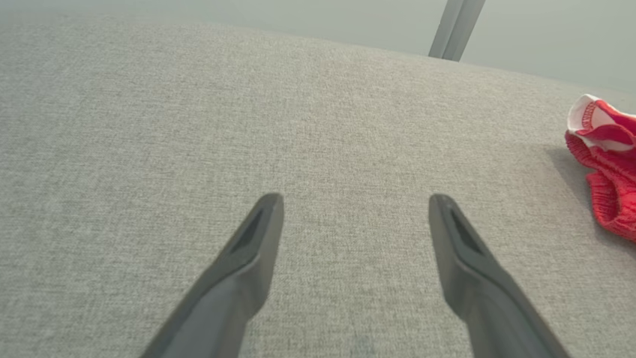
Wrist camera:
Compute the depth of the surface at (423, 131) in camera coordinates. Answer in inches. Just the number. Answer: 9.8
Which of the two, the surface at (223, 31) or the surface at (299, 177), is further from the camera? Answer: surface at (223, 31)
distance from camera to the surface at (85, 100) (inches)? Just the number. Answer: 9.0
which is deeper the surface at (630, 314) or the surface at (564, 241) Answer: surface at (564, 241)
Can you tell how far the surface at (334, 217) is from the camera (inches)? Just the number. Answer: 7.2
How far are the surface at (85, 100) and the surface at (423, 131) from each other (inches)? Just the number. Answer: 8.5
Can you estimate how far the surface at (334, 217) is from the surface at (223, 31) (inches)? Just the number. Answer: 9.5
